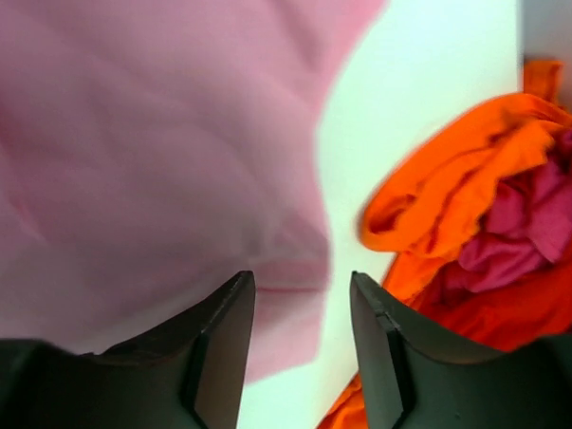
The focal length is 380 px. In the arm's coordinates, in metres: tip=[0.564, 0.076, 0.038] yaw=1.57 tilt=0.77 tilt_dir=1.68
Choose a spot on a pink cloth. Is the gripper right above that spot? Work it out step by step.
Pink cloth: at (158, 119)
Going straight down, the gripper lands at: (255, 240)
Offset right in the image ≈ -0.025 m
Offset up in the image ≈ 0.069 m
Image right, in the arm's axes = (cos(yaw), sin(yaw)) = (cos(1.57), sin(1.57)) = (0.001, 1.000)
Image up, in the arm's axes = (-sin(yaw), cos(yaw)) = (-1.000, 0.001)
Move = offset right × image right + offset up × image up = -0.025 × (0.001, 1.000) + 0.069 × (-1.000, 0.001) = (-0.069, -0.025) m
New position = tip + move = (0.564, 0.076) + (-0.069, -0.025) = (0.495, 0.051) m
Length of the move = √((-0.069)² + (-0.025)²) = 0.073 m
Lined up (within 0.02 m)? 0.073 ≥ 0.02, so no
